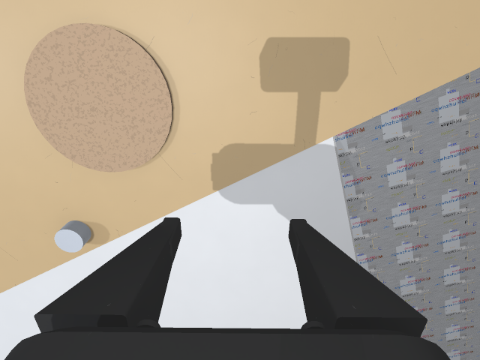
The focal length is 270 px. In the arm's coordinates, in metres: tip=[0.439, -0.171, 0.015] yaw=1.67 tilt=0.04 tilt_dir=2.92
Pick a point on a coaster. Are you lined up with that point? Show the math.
Coaster: pixel (98, 97)
Spot straight below the gripper: (235, 158)
Gap right in the image ≈ -0.091 m
Gap up in the image ≈ 0.043 m
Image right, in the arm's axes = (cos(yaw), sin(yaw)) = (cos(1.67), sin(1.67)) = (-0.099, 0.995)
Image up, in the arm's axes = (-sin(yaw), cos(yaw)) = (-0.995, -0.099)
Move = gap right · image right + gap up · image up = -0.091 · (-0.099, 0.995) + 0.043 · (-0.995, -0.099) = (-0.034, -0.095) m
Target = tip + move = (0.439, -0.171) + (-0.034, -0.095) = (0.405, -0.266) m
Length of the move = √((-0.034)² + (-0.095)²) = 0.101 m
Lined up (within 0.02 m)? 0.101 ≥ 0.02, so no
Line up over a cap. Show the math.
Cap: pixel (73, 236)
Spot straight below the gripper: (235, 158)
Gap right in the image ≈ -0.127 m
Gap up in the image ≈ -0.061 m
Image right, in the arm's axes = (cos(yaw), sin(yaw)) = (cos(1.67), sin(1.67)) = (-0.099, 0.995)
Image up, in the arm's axes = (-sin(yaw), cos(yaw)) = (-0.995, -0.099)
Move = gap right · image right + gap up · image up = -0.127 · (-0.099, 0.995) + (-0.061) · (-0.995, -0.099) = (0.073, -0.120) m
Target = tip + move = (0.439, -0.171) + (0.073, -0.120) = (0.512, -0.291) m
Length of the move = √(0.073² + (-0.120)²) = 0.140 m
Lined up already (within 0.02 m)? 0.140 ≥ 0.02, so no
